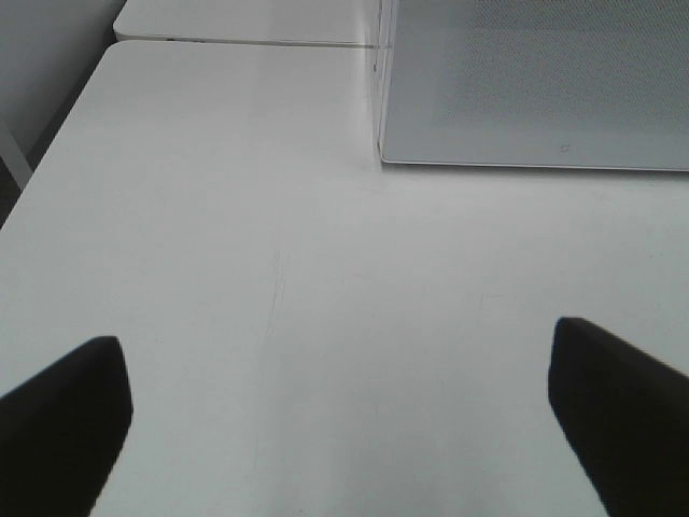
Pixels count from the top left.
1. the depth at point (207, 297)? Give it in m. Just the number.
0.432
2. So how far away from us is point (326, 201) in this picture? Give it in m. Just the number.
0.508
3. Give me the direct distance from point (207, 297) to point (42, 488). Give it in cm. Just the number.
34.9
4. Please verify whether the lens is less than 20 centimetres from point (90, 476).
yes
